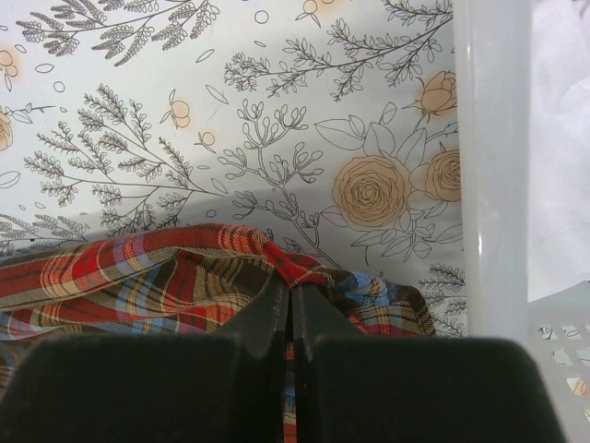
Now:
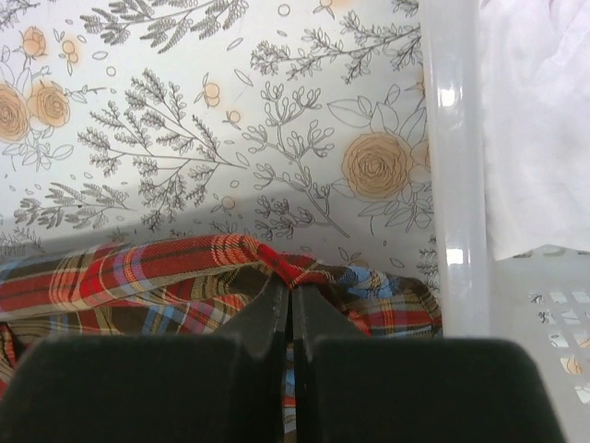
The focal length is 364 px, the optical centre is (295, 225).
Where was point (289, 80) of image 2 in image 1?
[270, 98]
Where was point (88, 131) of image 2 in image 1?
[37, 156]
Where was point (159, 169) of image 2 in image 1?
[123, 198]
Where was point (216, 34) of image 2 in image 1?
[182, 44]
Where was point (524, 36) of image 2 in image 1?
[552, 58]
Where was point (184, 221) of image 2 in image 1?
hidden
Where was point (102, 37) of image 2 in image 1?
[46, 47]
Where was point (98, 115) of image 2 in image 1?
[47, 138]
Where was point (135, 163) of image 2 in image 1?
[95, 192]
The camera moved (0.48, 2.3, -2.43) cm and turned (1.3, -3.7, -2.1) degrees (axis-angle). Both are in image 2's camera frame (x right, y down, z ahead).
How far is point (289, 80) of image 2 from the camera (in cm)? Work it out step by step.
In image 1: (270, 98)
Lens distortion: small
Without the rotation = (270, 98) rotated by (-1.3, 3.7, 2.1) degrees = (298, 107)
Disparity in y = 107 - 80 = 27 px
Pixels from centre = 107 - 225 = -118 px
Depth = (focal length * move down - pixels from centre * move ahead) / disparity = (364 * 2.3 - (-118) * (-2.43)) / 27 = (837.2 - 286.74) / 27 = 550.46 / 27 = 20.4 cm
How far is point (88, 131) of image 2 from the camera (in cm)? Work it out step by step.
In image 1: (37, 156)
Lens distortion: small
Without the rotation = (37, 156) rotated by (-1.3, 3.7, 2.1) degrees = (74, 159)
Disparity in y = 159 - 131 = 28 px
Pixels from centre = 159 - 225 = -66 px
Depth = (focal length * move down - pixels from centre * move ahead) / disparity = (364 * 2.3 - (-66) * (-2.43)) / 28 = (837.2 - 160.38) / 28 = 676.82 / 28 = 24.2 cm
